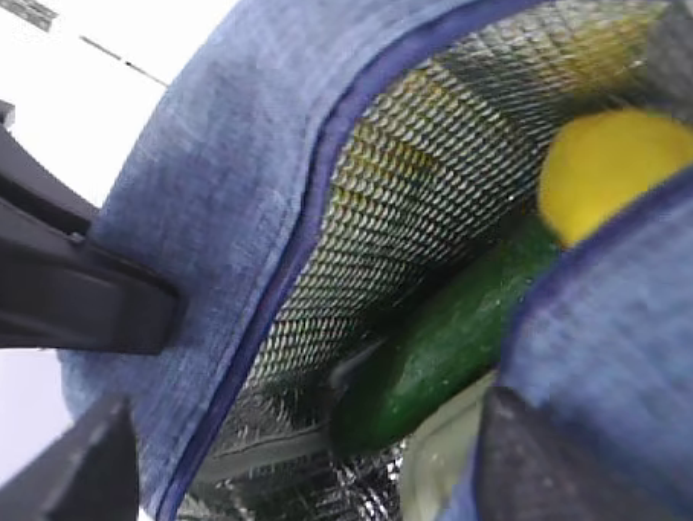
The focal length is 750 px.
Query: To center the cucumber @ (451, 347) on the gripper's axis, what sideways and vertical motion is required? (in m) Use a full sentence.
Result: To line the gripper up with the cucumber @ (451, 347) in its own frame, it should move 0.055 m right and 0.056 m down.
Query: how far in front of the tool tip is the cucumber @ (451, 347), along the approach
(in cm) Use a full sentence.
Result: Depth-wise, along the approach, the cucumber @ (451, 347) lies in front of the fingers by 13.0 cm.
